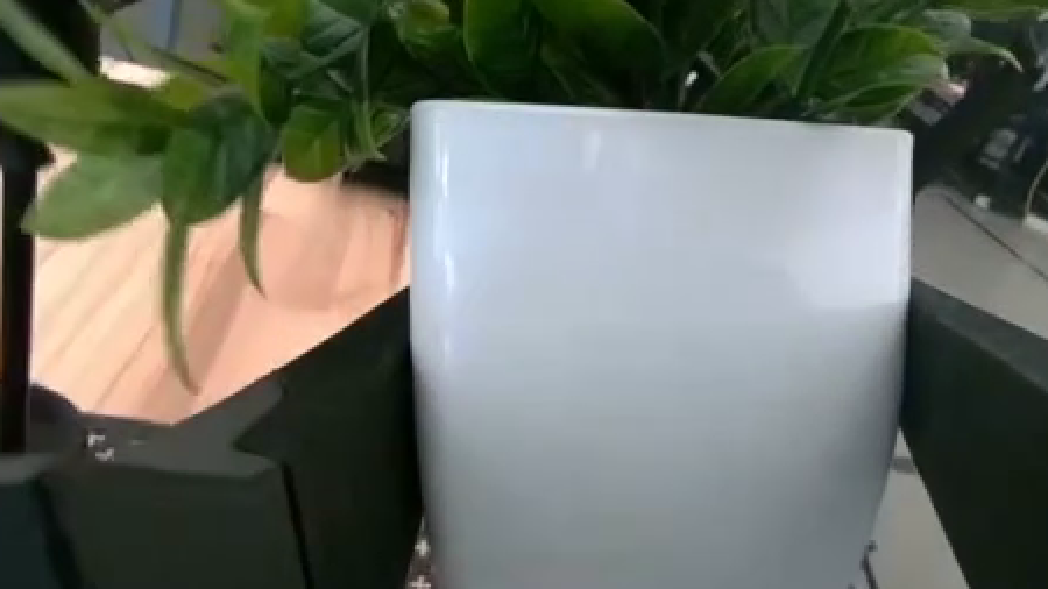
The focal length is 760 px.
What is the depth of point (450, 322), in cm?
8.0
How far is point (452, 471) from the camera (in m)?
0.083
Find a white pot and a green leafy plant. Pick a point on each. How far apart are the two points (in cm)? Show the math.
White pot: pixel (662, 252), depth: about 7.8 cm
Green leafy plant: pixel (678, 3), depth: about 9.4 cm
Offset in the image plane: about 3.0 cm
Depth offset = 9.4 - 7.8 = 1.6 cm
Distance = sqrt(offset in the image plane^2 + depth offset^2) = sqrt(3.0^2 + 1.6^2) = 3.4 cm
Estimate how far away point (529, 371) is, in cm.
7.9
